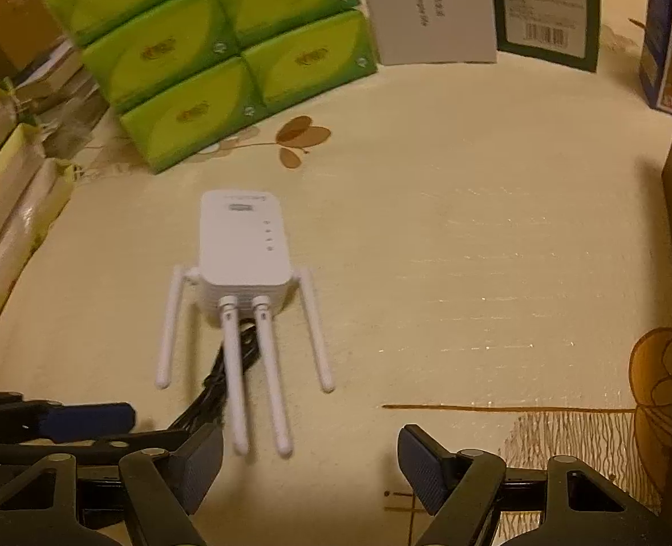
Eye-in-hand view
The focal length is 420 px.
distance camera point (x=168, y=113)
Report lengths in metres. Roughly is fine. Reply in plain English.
Point (x=168, y=113) is at a depth of 0.38 metres.
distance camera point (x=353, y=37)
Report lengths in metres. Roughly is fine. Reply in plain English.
Point (x=353, y=37) is at a depth of 0.40 metres.
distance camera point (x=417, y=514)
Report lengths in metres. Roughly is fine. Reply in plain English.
Point (x=417, y=514) is at a depth of 0.18 metres.
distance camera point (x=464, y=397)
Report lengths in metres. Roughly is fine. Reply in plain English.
Point (x=464, y=397) is at a depth of 0.21 metres.
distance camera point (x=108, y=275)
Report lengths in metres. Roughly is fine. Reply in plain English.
Point (x=108, y=275) is at a depth of 0.34 metres.
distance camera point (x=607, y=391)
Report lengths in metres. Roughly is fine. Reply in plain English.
Point (x=607, y=391) is at a depth of 0.20 metres.
